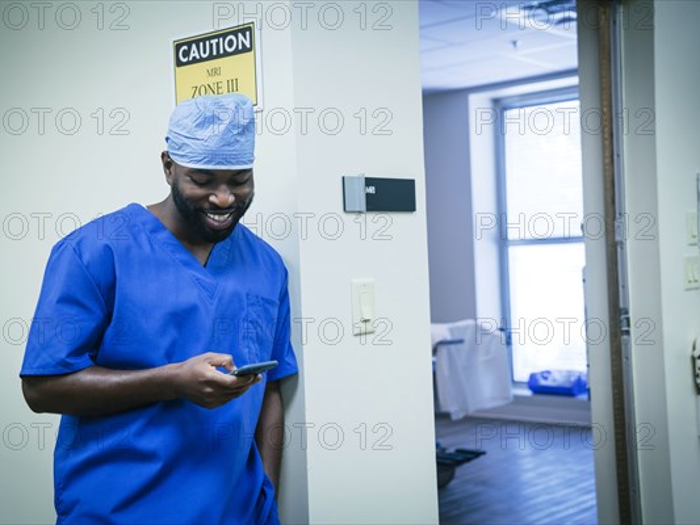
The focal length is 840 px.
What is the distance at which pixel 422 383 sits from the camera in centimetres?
208

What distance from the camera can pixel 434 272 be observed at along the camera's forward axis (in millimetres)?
6667

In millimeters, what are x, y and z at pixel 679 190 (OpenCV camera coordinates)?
(1169, -254, 3008)

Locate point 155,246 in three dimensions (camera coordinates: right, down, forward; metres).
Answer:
(-0.36, -0.03, 1.56)

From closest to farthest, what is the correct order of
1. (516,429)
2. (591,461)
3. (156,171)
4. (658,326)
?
(156,171) → (658,326) → (591,461) → (516,429)

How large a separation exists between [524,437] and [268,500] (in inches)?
172

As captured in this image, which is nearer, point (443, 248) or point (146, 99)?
point (146, 99)

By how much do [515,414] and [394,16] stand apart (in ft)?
15.5

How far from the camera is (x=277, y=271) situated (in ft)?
5.72

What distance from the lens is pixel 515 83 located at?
20.3 ft

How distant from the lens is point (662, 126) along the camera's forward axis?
2.90 m

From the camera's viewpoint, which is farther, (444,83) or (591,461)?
(444,83)

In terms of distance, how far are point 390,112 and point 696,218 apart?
1.64m

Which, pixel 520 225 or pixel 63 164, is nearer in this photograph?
pixel 63 164

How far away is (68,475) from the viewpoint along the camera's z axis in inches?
60.0

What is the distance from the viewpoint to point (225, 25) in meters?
1.87

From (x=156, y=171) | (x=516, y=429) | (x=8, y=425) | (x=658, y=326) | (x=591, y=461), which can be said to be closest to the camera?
(x=156, y=171)

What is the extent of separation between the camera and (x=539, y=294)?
644cm

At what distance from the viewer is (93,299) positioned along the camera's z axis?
1.47m

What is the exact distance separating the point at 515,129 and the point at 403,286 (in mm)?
4792

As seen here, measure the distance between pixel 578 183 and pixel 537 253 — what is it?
634 mm

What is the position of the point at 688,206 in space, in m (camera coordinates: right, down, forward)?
(1.23, -0.20, 3.07)

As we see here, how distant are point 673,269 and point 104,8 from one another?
203 centimetres
